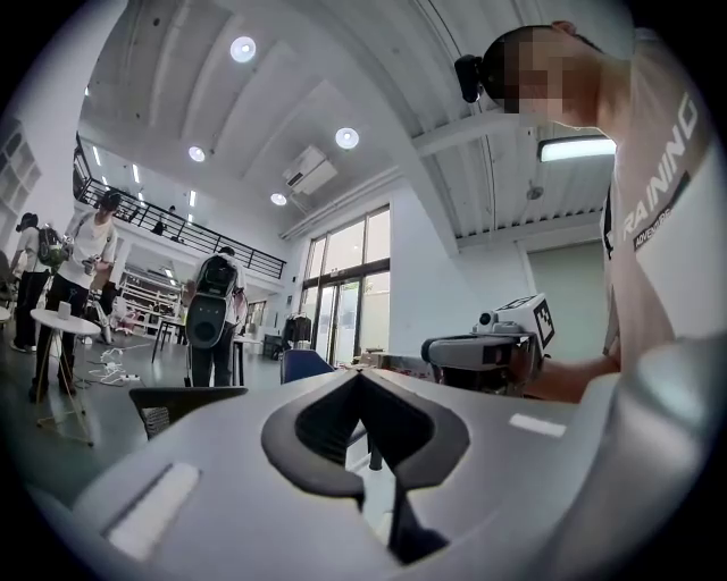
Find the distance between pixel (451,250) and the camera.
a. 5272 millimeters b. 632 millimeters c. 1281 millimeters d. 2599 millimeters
d
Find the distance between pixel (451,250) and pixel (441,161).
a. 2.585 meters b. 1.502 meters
b
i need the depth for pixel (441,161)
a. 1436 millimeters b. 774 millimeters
a
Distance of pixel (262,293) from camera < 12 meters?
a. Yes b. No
a
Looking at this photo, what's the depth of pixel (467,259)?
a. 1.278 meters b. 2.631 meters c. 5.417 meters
b
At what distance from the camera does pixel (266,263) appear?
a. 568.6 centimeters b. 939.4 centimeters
a
